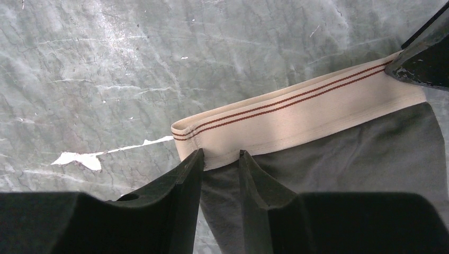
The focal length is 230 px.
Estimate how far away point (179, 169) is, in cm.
10.7
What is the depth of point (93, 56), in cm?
14.0
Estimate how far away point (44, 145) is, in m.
0.15
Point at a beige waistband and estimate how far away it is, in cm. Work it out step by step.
Location: (264, 124)
Edges: (290, 86), (307, 142)
Span in the image = √((307 - 290)² + (142 - 86)²) = 59 px
Real span ≈ 3.8 cm
Distance from the camera = focal length · real span / span in the image = 230 · 3.8 / 59 = 14.8 cm
